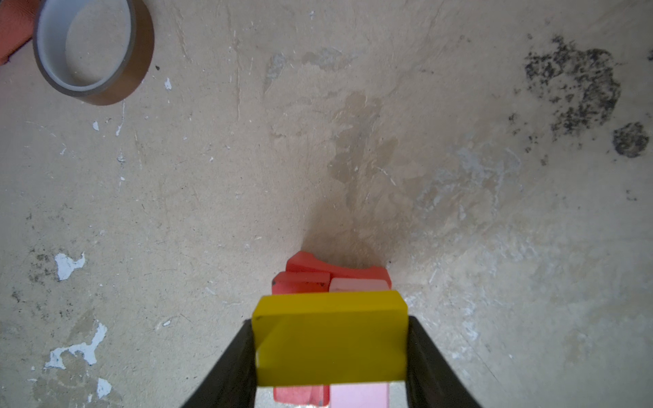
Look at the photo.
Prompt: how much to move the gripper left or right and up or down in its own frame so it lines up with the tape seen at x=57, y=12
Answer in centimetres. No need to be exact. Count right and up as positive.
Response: [-21, 13]

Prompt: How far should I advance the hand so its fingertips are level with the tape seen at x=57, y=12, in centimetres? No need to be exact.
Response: 17

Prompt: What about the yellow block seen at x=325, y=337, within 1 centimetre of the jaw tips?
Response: No

